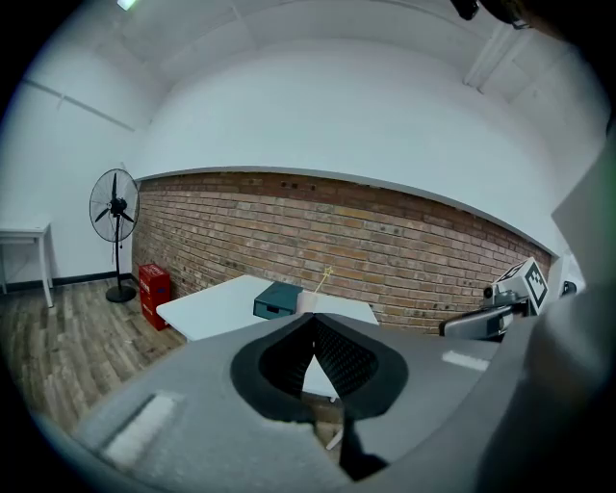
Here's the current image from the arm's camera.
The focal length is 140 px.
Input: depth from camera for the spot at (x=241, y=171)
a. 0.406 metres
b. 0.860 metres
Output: b
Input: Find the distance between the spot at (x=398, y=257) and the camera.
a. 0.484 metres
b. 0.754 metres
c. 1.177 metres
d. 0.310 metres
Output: b
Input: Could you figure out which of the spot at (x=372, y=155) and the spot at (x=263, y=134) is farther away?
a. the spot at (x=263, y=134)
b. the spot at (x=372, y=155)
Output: a
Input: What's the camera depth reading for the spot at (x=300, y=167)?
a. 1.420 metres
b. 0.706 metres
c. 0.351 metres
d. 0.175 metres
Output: b
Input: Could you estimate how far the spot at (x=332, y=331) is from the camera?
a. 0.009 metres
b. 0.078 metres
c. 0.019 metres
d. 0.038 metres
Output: b
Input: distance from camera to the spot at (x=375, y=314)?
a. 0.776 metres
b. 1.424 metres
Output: a
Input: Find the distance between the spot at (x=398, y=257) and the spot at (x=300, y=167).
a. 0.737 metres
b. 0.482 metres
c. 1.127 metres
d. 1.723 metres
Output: a
